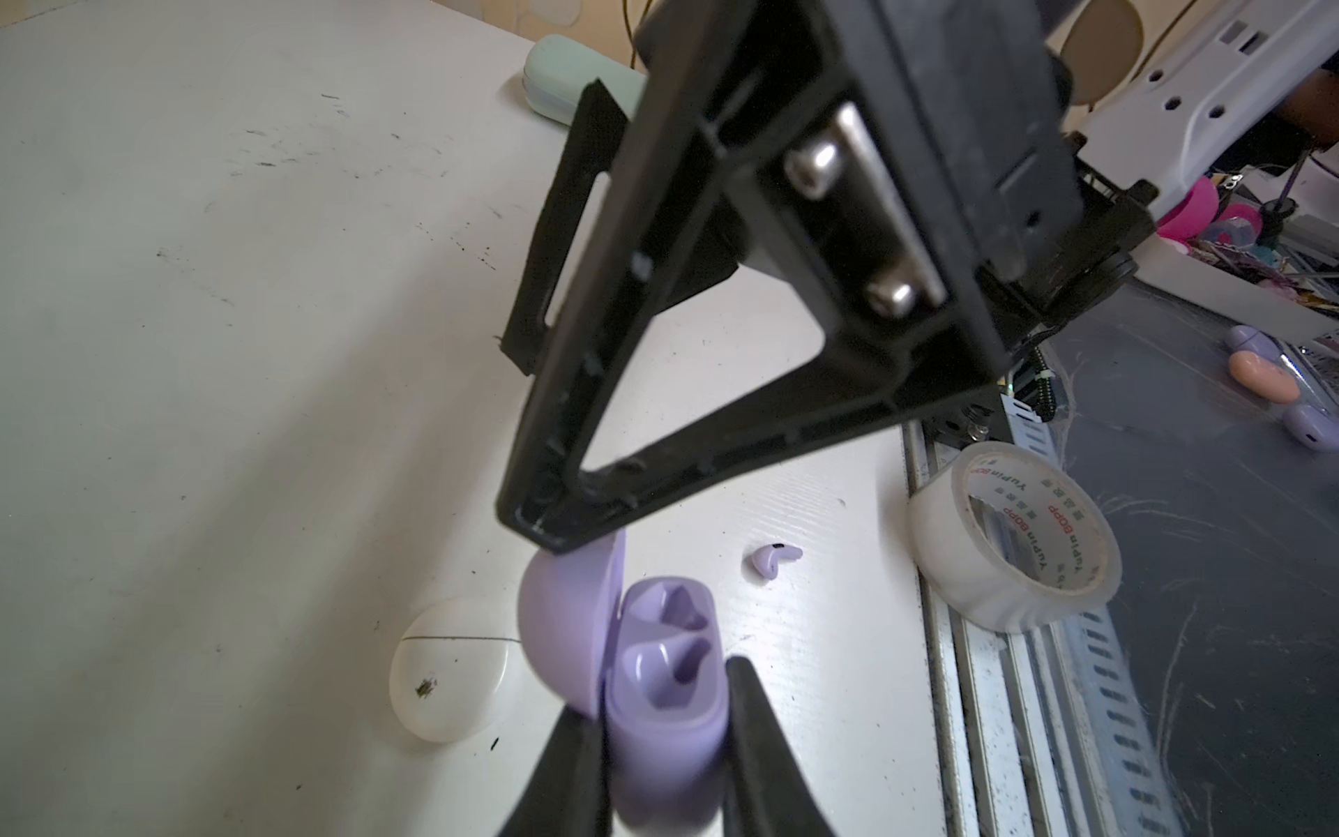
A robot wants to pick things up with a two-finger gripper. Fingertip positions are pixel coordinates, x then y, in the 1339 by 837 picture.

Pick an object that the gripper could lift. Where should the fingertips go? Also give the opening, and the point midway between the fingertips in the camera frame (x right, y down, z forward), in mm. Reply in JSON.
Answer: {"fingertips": [[766, 528], [791, 597]], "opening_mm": 37, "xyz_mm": [60, 75, 259]}

